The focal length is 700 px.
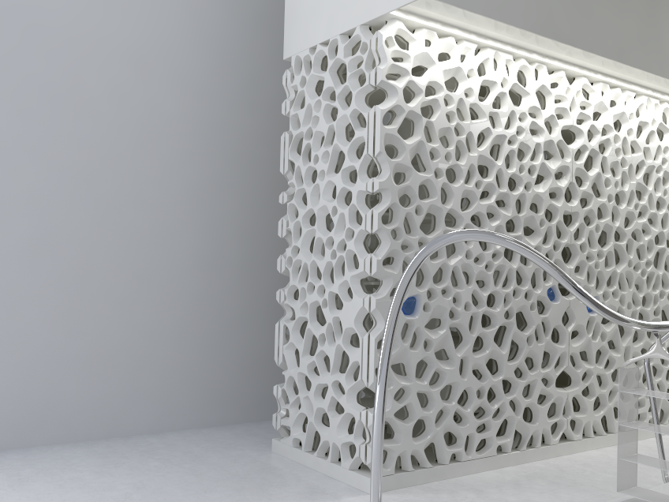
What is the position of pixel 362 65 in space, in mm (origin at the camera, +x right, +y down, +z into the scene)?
(189, -1250, 4745)

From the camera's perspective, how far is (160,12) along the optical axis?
6.08m

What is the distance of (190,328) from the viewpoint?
6203 millimetres

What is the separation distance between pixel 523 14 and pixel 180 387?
13.4ft

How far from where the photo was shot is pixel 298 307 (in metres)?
5.27

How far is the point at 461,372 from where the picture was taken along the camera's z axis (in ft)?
16.8

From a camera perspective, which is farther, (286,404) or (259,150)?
(259,150)

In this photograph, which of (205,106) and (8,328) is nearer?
(8,328)

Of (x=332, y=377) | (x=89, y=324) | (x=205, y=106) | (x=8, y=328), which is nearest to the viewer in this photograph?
(x=332, y=377)

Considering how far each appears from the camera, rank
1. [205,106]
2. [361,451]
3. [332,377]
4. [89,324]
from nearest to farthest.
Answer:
1. [361,451]
2. [332,377]
3. [89,324]
4. [205,106]

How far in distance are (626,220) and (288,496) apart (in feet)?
12.9

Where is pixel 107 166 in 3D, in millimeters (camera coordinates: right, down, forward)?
(-1879, -702, 5800)

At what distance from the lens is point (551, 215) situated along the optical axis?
18.9 ft

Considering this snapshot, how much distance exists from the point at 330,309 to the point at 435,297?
75cm

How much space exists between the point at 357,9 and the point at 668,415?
15.4 ft

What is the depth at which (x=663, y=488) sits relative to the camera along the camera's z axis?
428cm

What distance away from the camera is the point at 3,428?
5.31 metres

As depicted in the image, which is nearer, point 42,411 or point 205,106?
point 42,411

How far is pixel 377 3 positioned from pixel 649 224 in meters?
3.49

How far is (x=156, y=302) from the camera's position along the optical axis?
19.8 feet

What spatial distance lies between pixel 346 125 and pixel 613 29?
2.25 metres

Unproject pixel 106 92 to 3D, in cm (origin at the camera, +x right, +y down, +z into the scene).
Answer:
(-188, -131, 580)

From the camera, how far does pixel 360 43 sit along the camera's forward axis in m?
4.77
